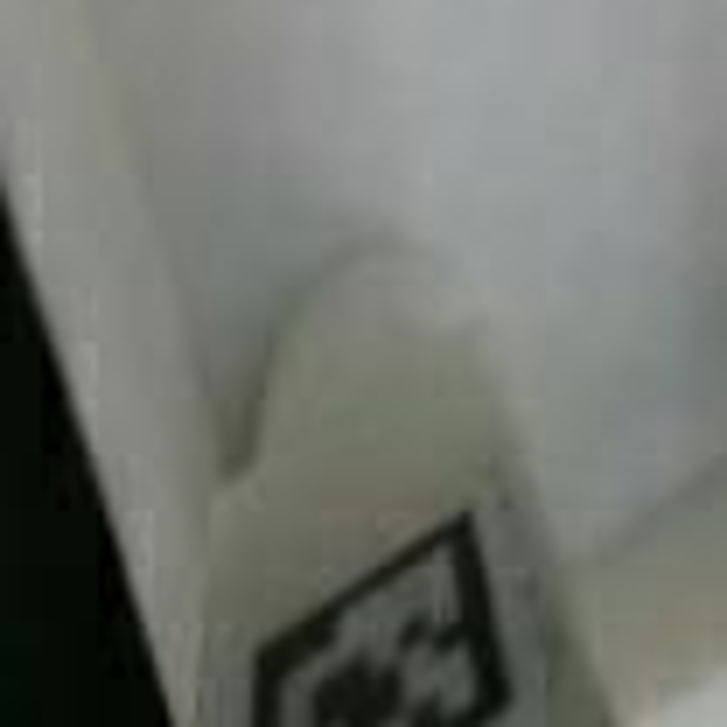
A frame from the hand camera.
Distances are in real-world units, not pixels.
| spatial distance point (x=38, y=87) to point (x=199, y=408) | 34mm. |
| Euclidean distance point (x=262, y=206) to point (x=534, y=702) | 72mm. |
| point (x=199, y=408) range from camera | 138mm. |
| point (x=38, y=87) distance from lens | 112mm. |
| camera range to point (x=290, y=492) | 113mm. |
